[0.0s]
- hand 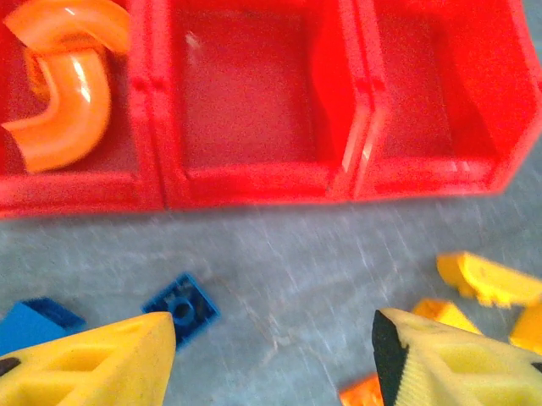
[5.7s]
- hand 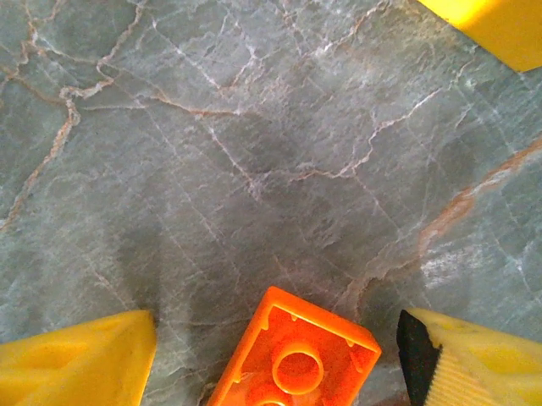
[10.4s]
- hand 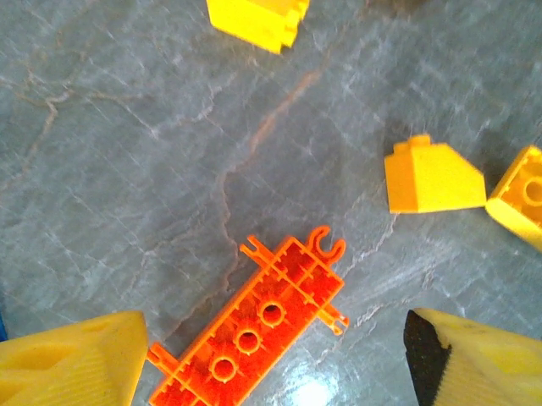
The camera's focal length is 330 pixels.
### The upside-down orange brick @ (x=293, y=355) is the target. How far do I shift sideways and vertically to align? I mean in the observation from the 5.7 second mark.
0.6 cm to the right / 0.4 cm down

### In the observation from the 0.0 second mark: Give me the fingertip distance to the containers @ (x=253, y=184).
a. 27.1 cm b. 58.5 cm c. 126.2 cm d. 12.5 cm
d. 12.5 cm

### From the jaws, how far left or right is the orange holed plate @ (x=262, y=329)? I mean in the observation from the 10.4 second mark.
0.4 cm to the left

